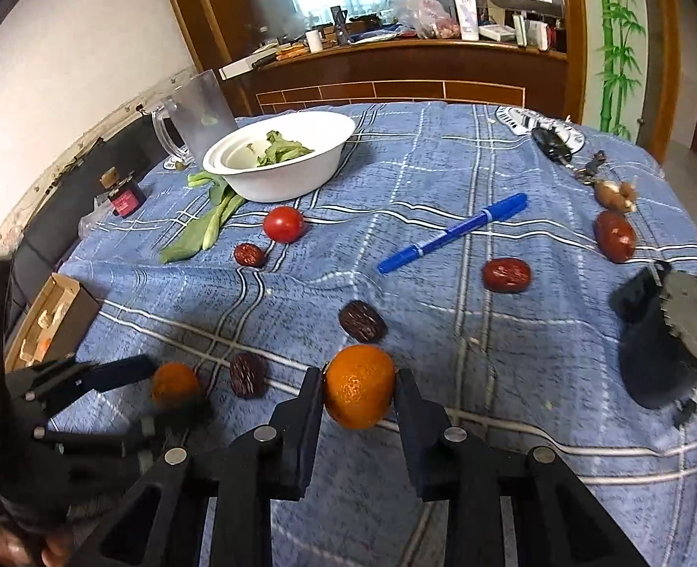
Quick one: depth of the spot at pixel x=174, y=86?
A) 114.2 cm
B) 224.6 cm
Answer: A
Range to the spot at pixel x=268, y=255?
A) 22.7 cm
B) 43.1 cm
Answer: A
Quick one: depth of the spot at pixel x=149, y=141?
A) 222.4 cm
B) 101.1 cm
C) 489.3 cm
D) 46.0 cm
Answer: B
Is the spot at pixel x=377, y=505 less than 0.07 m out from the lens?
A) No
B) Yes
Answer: A
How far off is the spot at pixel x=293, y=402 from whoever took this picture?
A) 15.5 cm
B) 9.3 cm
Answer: B
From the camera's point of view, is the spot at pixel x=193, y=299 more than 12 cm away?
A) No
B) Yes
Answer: B
